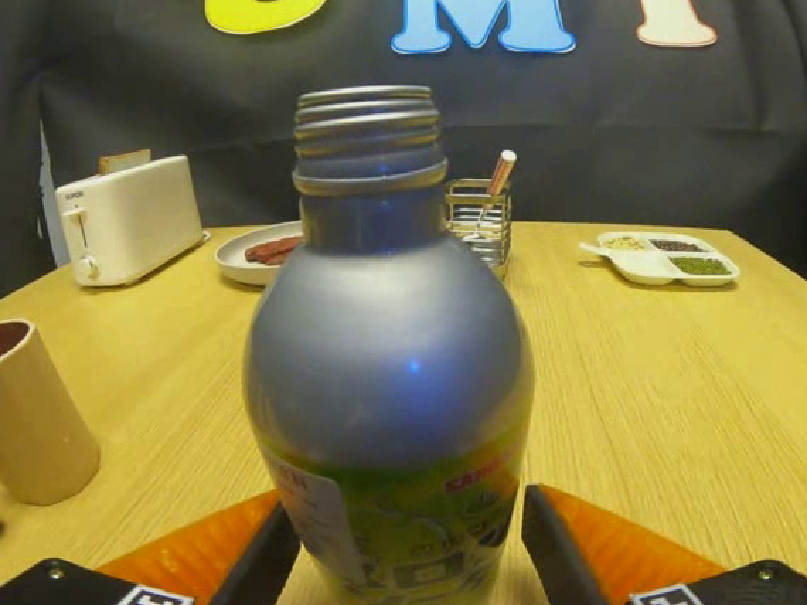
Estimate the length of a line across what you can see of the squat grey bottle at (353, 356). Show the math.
Physical size ≈ 5.5 cm
Edge pixels: (250, 341), (533, 383)
Apparent size = √((533 − 250)² + (383 − 341)²) = 286 px
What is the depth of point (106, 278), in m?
0.53
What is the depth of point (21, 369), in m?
0.17
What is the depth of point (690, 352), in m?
0.29
